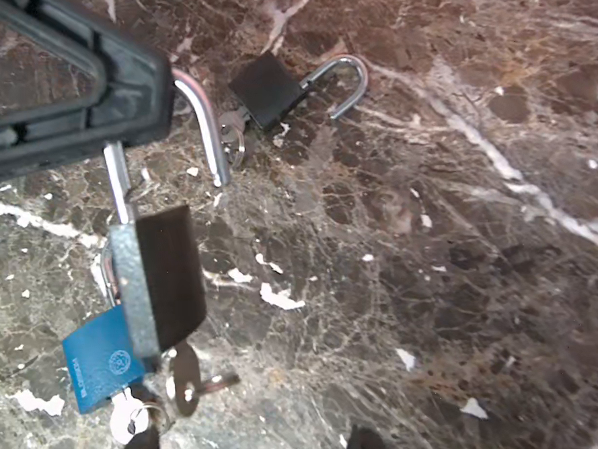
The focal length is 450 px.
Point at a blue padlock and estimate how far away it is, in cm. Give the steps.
Pixel: (103, 367)
Edges: (86, 323), (113, 394)
Span in the image = sqrt((113 - 86)^2 + (394 - 323)^2) = 76 px
True span: about 3.3 cm
Depth = focal length * true span / span in the image = 450 * 3.3 / 76 = 19.5 cm
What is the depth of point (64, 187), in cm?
26.8
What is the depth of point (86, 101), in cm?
9.2
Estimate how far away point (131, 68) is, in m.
0.095
